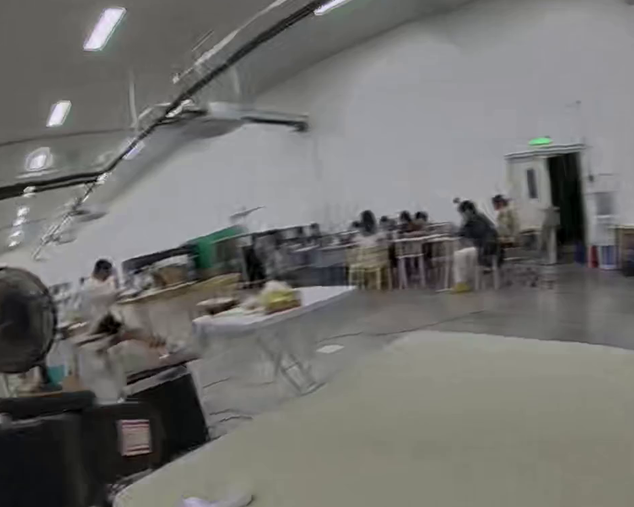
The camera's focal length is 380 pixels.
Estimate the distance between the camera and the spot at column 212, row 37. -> approx. 6.32 m
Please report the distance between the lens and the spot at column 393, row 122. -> approx. 7.93 m
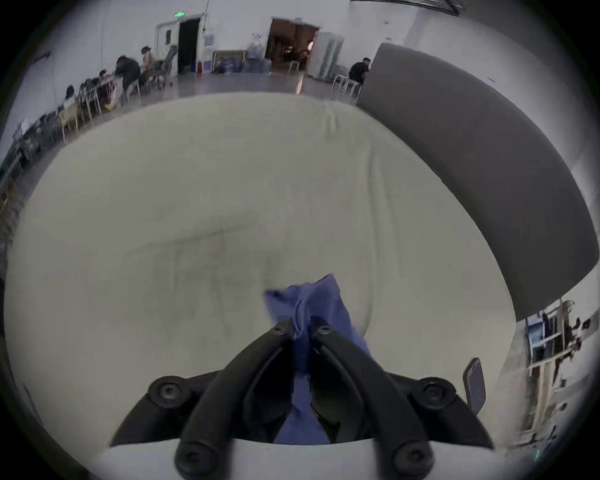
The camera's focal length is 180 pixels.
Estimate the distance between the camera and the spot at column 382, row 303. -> approx. 0.25 m
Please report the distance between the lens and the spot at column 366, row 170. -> approx. 0.44 m
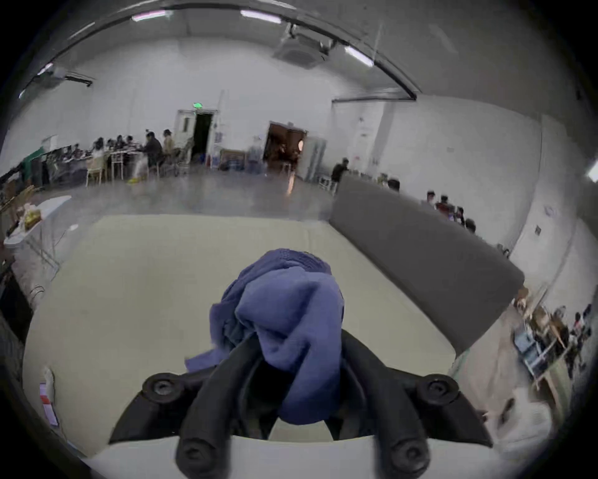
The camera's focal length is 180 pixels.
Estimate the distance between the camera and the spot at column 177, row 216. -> approx. 1.08 m
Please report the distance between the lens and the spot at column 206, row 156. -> approx. 5.49 m
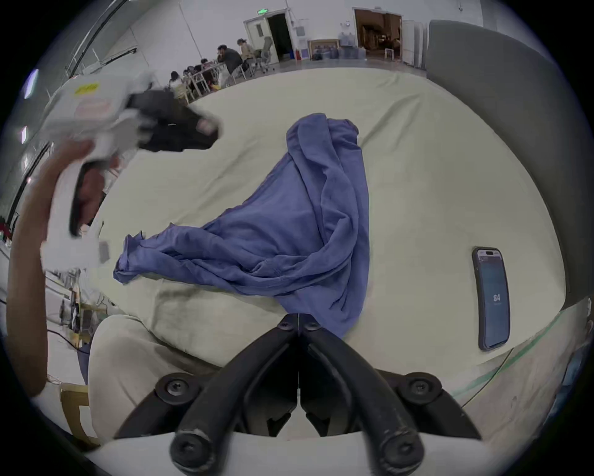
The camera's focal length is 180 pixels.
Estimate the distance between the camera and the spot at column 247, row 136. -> approx. 0.41 m
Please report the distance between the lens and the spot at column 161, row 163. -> approx. 0.49 m
